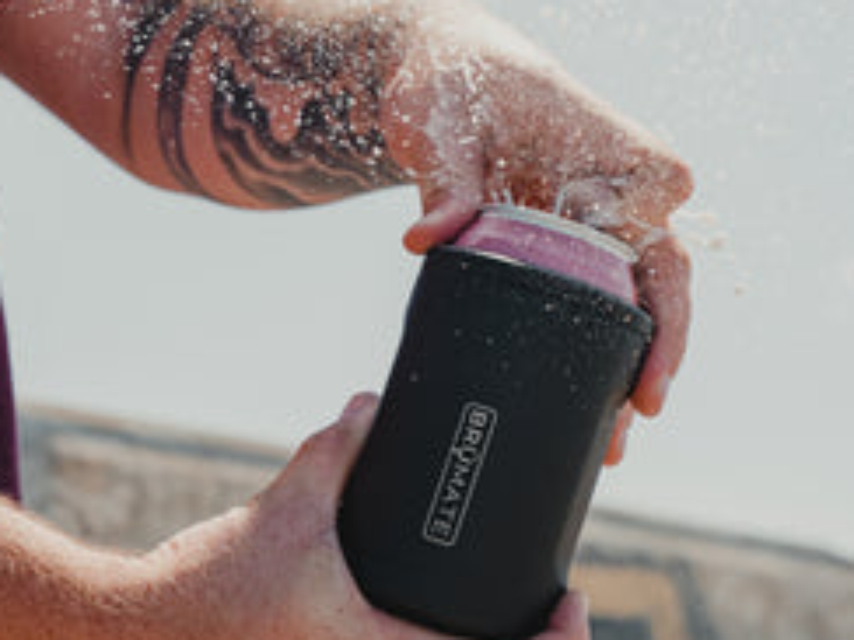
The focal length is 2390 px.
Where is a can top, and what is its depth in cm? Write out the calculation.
Position in the image: (554, 246)
Opposite edges: (470, 222), (631, 271)
Size in the image = √((631 − 470)² + (271 − 222)²) = 168 px
Actual size ≈ 5.5 cm
Depth = focal length × actual size ÷ size in the image = 2390 × 5.5 ÷ 168 = 78.2 cm
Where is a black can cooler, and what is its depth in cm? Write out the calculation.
Position in the image: (495, 428)
Opposite edges: (428, 624), (558, 222)
Size in the image = √((558 − 428)² + (624 − 222)²) = 422 px
Actual size ≈ 13.5 cm
Depth = focal length × actual size ÷ size in the image = 2390 × 13.5 ÷ 422 = 76.5 cm
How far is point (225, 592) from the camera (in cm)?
74.6
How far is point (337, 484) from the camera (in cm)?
77.0
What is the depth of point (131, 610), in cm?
74.6
